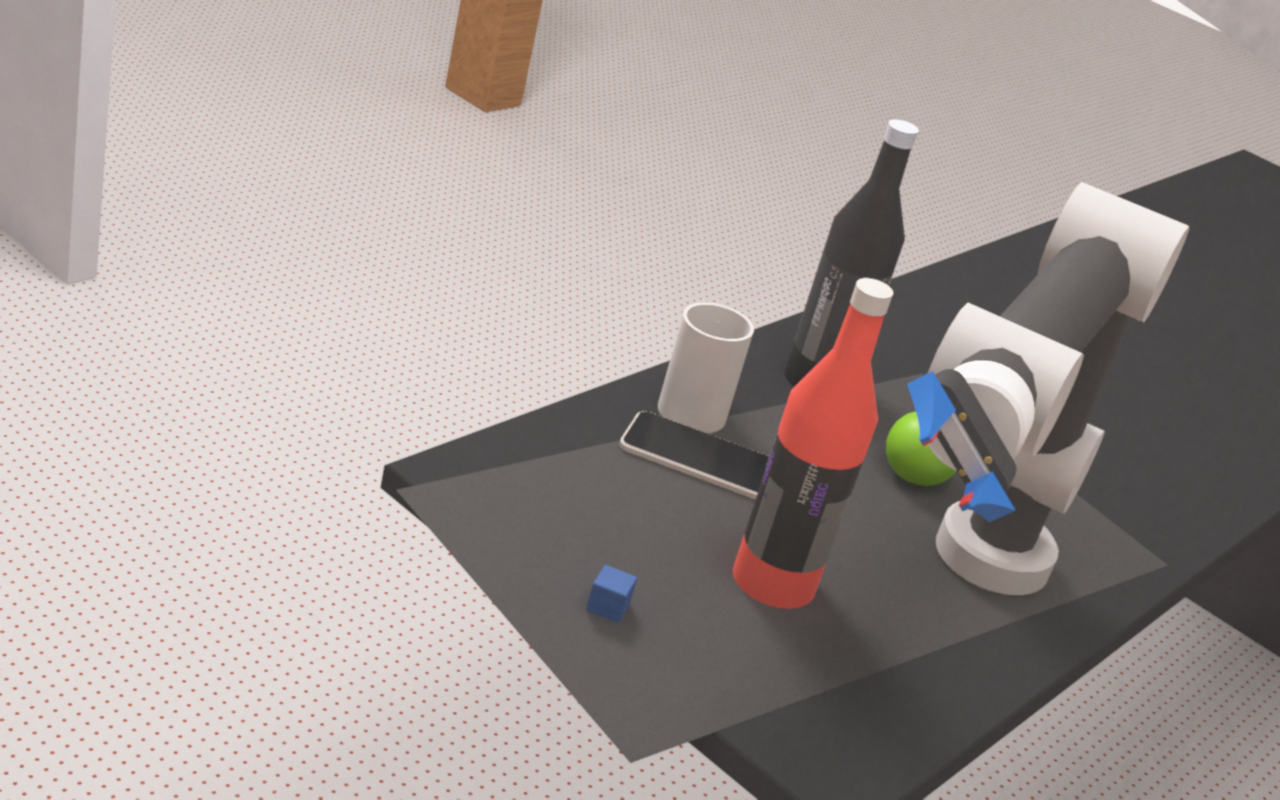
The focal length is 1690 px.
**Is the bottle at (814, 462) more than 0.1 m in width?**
no

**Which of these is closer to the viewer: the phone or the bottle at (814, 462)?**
the bottle

